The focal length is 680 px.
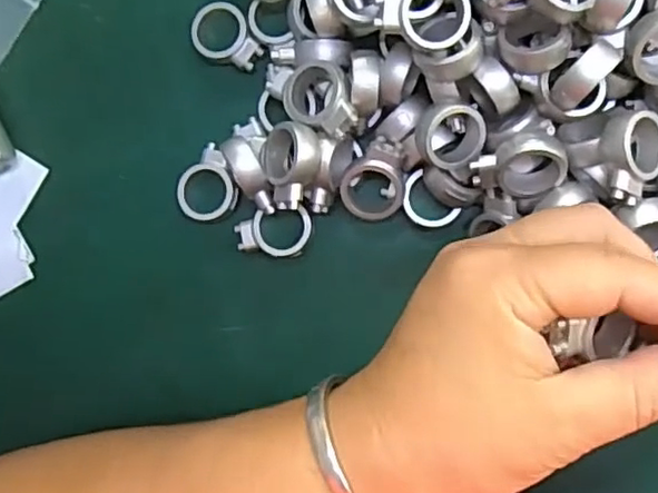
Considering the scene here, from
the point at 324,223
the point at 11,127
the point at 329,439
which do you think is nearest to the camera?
the point at 329,439

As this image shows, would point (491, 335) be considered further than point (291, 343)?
No

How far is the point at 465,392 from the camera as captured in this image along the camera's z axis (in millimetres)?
185

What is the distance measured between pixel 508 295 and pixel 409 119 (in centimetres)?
10.4

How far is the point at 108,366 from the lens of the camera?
314 mm

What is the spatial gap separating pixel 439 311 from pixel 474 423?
3.2 centimetres

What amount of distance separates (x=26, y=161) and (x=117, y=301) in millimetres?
79

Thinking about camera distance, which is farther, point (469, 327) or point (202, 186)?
point (202, 186)

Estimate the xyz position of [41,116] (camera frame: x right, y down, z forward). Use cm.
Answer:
(-13.7, -6.2, 32.5)

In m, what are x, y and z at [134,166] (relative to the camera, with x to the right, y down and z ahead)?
(-0.090, -0.037, 0.314)

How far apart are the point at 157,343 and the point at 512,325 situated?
0.181m

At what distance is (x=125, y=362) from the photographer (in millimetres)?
313

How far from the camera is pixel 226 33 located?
294mm

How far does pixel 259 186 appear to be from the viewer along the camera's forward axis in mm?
273

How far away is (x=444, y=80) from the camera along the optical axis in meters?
0.250

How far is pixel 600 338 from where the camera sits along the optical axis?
0.210 meters

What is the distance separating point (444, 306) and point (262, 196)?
0.110 meters

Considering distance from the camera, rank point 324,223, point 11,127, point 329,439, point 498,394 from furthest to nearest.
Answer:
point 11,127 → point 324,223 → point 329,439 → point 498,394

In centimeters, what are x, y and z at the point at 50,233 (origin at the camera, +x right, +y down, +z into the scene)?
(-13.1, -0.7, 32.3)

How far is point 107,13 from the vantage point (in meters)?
0.313

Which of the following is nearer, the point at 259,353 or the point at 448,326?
the point at 448,326

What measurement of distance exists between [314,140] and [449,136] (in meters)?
0.053

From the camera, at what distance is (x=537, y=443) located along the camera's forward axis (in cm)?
18.7
